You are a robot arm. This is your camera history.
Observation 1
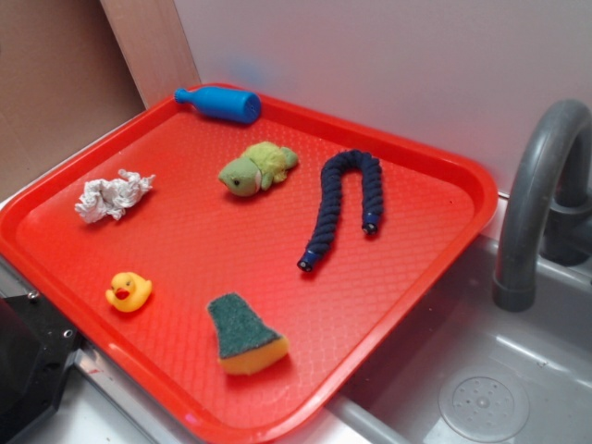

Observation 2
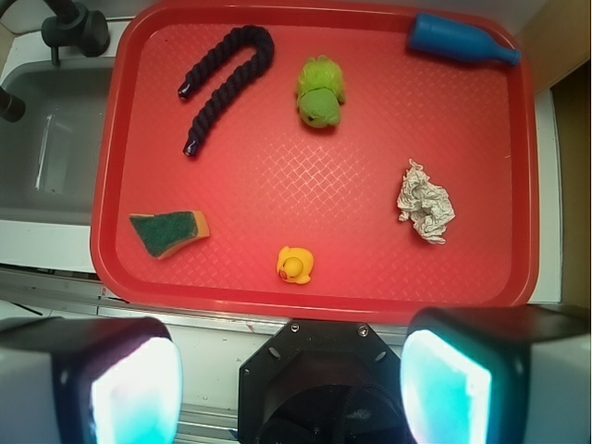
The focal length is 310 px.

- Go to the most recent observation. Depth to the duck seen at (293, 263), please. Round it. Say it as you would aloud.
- twenty-six centimetres
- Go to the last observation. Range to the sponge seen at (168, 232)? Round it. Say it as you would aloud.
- twenty-six centimetres
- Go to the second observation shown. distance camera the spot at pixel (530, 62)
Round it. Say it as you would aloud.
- twenty-eight centimetres
